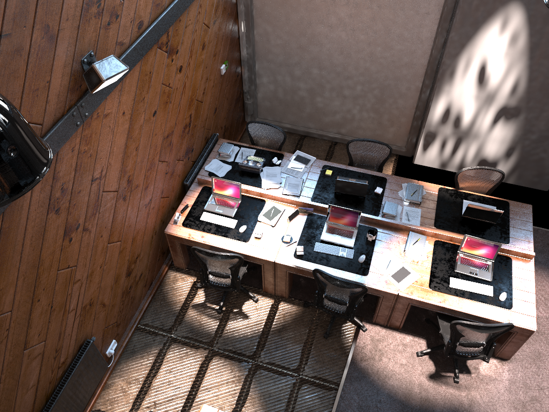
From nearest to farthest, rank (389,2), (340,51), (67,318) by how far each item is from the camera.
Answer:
(67,318), (389,2), (340,51)

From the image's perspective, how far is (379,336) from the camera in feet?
18.0

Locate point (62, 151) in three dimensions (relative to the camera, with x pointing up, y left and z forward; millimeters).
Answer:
(423, 1649, 3697)

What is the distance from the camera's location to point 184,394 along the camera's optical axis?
5.09m

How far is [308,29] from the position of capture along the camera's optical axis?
254 inches

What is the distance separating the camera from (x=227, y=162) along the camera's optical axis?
6326mm

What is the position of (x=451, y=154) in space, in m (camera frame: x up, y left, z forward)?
(0.74, -2.53, 6.82)

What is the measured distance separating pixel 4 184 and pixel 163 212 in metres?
4.02

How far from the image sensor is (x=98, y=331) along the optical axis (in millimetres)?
4874

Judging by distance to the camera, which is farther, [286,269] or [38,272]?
[286,269]

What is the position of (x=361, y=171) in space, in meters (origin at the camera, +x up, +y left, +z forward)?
(0.45, -1.13, 6.20)

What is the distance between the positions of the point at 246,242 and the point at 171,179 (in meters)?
1.20

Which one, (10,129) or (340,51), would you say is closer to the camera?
(10,129)

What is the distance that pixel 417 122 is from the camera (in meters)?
6.92

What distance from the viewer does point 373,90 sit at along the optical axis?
22.4ft

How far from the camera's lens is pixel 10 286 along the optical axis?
137 inches

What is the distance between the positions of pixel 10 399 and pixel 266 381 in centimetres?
247

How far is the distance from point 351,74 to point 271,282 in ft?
10.5

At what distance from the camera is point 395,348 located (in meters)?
5.38

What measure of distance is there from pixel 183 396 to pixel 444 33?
5.22m

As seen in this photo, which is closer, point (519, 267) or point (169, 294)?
point (519, 267)

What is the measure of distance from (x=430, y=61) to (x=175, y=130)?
341 centimetres

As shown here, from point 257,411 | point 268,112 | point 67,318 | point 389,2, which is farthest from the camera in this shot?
point 268,112
